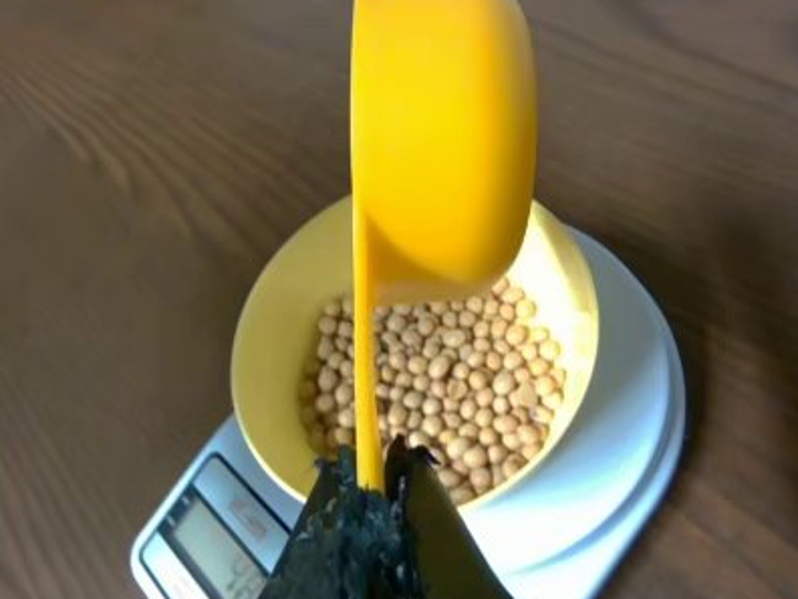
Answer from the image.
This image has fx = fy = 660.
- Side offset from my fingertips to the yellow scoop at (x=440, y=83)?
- right: 1.3cm
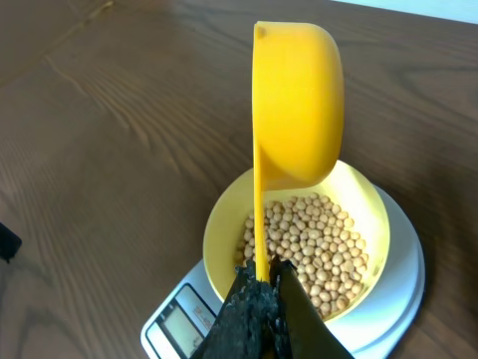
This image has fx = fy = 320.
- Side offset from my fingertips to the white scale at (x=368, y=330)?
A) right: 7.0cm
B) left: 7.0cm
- A) right: 7.0cm
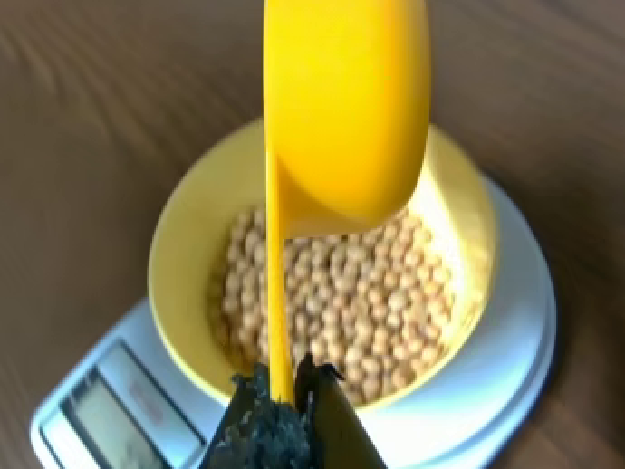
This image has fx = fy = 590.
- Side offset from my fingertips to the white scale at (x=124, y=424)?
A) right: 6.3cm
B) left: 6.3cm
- B) left: 6.3cm
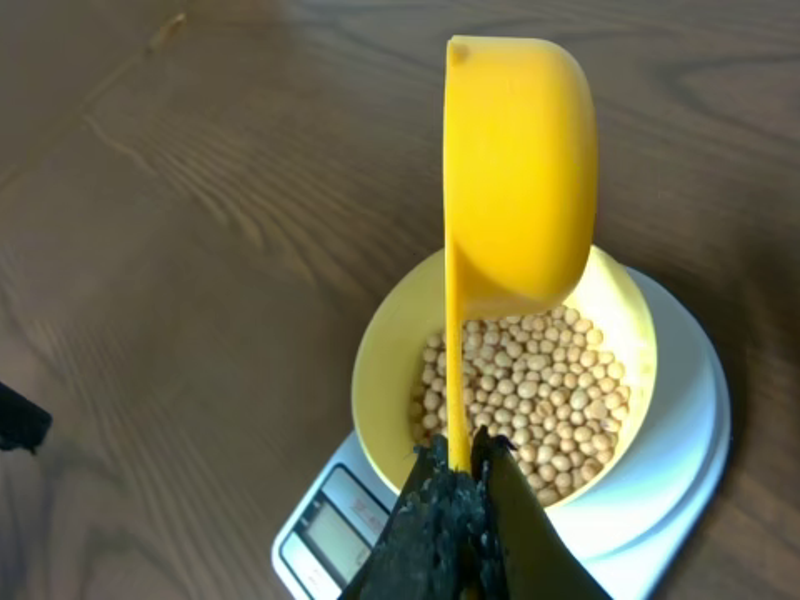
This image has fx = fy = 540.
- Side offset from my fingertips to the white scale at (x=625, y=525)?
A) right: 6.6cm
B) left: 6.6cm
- A) right: 6.6cm
